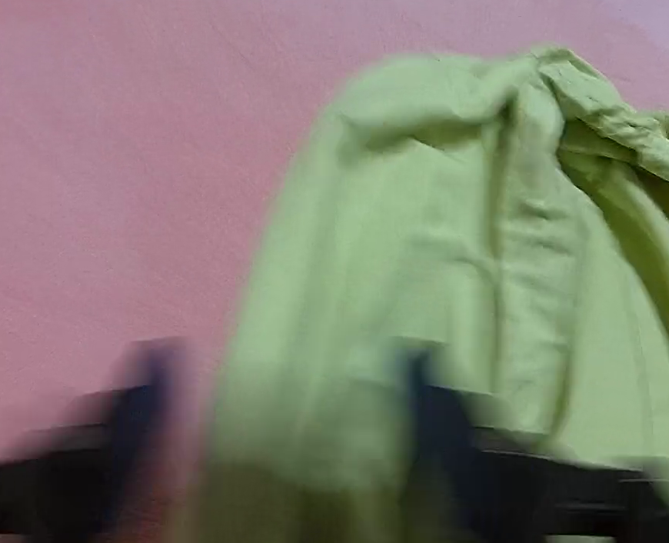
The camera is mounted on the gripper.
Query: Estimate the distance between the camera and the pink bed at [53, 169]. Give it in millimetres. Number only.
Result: 166
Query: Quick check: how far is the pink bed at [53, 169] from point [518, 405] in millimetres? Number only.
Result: 187
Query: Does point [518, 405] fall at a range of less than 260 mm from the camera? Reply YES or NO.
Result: YES.
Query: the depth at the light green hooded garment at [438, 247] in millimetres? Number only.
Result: 120
